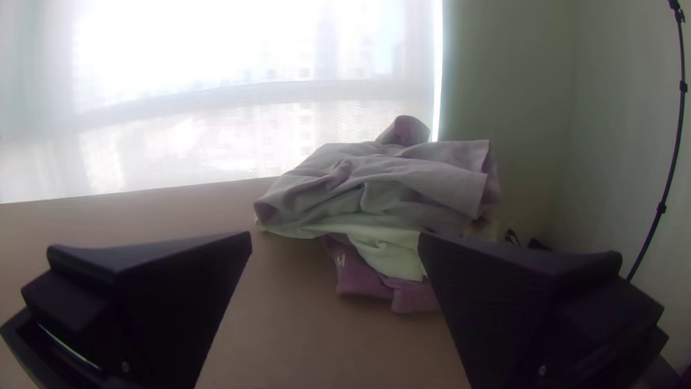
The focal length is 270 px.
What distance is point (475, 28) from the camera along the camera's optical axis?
1.900ft

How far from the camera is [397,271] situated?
0.244m

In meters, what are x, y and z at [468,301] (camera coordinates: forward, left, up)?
(0.070, -0.036, -0.032)

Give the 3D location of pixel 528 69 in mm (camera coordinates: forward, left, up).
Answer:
(474, -428, 275)

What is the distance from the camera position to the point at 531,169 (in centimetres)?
53.3

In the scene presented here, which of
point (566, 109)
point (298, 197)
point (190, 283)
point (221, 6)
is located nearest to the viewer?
point (190, 283)

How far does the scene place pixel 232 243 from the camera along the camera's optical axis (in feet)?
0.290

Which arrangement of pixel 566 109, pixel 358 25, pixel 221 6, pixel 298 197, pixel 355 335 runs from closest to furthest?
1. pixel 355 335
2. pixel 298 197
3. pixel 566 109
4. pixel 221 6
5. pixel 358 25

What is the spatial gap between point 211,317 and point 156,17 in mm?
803

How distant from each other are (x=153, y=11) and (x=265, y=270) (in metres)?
0.738

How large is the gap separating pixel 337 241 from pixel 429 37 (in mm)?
703

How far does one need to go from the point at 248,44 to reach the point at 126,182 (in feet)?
1.870

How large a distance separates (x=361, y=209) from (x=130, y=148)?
75.1 centimetres

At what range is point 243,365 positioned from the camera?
0.179 m

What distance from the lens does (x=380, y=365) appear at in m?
0.187

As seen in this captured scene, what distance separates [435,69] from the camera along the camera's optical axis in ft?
2.458

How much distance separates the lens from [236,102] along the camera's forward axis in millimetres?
660

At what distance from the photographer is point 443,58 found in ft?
2.407

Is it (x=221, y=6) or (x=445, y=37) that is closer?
(x=221, y=6)

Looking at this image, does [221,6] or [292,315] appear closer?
[292,315]

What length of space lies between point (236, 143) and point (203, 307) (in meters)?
0.709

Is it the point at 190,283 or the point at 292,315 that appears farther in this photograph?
the point at 292,315

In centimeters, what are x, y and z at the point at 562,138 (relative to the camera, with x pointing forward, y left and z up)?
(43.4, -46.5, 10.5)
